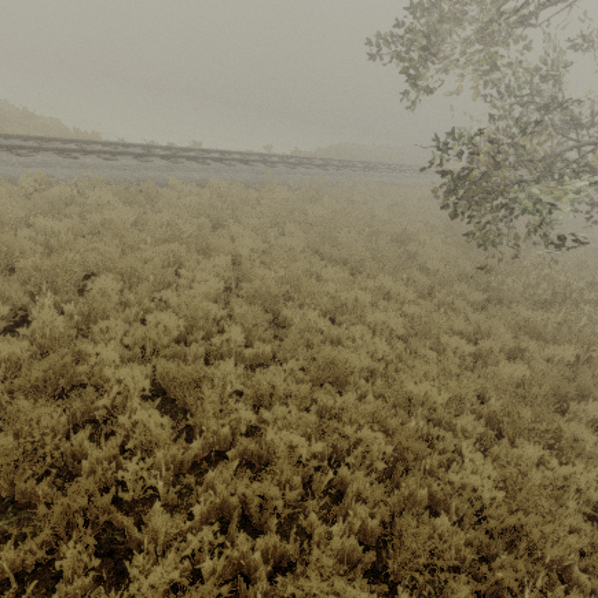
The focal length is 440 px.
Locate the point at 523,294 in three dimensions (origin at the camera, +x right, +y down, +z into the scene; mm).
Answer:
(5672, -120, 11043)

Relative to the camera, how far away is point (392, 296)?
364 inches

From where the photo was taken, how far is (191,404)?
548 cm

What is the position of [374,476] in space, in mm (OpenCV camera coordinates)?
(808, 1881, 4708)

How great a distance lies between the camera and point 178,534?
155 inches

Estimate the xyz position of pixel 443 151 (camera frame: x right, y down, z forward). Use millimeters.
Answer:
(2950, -3014, 8880)

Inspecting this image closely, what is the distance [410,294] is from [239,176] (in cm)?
1012

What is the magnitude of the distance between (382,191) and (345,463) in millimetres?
17123

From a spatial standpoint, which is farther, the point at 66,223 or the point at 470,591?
the point at 66,223

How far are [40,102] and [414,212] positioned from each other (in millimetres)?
29505

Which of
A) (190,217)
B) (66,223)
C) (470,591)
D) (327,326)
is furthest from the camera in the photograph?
(190,217)

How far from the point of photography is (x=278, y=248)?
1073cm

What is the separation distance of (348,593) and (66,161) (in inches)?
529

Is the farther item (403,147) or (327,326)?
(403,147)

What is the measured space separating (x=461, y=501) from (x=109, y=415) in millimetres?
4022

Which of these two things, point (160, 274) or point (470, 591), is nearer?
point (470, 591)

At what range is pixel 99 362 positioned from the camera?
5501 mm

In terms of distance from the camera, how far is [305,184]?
18.8 m

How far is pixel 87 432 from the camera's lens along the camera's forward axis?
4515mm

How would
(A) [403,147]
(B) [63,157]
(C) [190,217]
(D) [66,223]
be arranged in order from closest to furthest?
(D) [66,223], (C) [190,217], (B) [63,157], (A) [403,147]
